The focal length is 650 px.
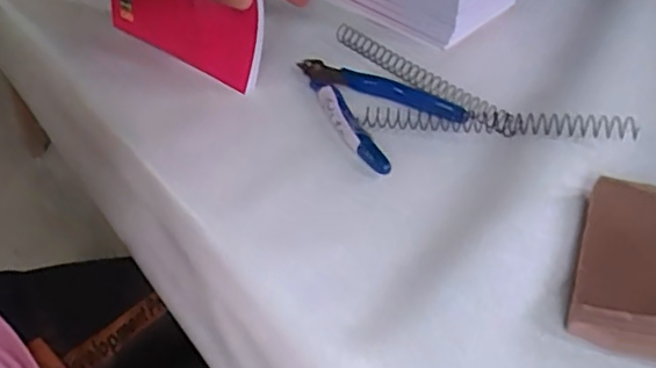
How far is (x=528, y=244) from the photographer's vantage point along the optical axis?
12.13 inches

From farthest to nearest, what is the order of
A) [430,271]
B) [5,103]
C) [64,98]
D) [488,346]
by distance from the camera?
[5,103]
[64,98]
[430,271]
[488,346]

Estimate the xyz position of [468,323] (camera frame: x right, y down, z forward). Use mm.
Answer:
(61, 60, 279)

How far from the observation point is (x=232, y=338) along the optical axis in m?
0.349

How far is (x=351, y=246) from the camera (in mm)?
323

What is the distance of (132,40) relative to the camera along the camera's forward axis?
46.7cm

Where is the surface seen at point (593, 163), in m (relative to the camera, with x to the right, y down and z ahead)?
(0.144, -0.011, 0.347)

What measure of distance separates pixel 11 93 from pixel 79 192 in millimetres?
426

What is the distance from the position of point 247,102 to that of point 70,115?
136 mm

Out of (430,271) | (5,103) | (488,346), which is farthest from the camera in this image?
(5,103)

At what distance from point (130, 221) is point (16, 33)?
0.194 meters

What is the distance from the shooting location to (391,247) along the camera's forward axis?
318 mm

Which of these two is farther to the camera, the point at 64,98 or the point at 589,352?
the point at 64,98

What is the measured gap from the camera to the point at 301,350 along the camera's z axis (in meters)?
0.287

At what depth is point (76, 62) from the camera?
18.21 inches

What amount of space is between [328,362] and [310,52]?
0.229 m

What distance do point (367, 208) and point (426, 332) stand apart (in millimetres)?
84

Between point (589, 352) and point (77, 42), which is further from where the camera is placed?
point (77, 42)

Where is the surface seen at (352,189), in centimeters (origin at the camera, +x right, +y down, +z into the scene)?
(1.3, 0.3, 35.4)

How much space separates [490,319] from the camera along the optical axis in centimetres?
28.0

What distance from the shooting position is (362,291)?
300 mm

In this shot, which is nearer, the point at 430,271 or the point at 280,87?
the point at 430,271

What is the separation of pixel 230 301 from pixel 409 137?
13.9 centimetres
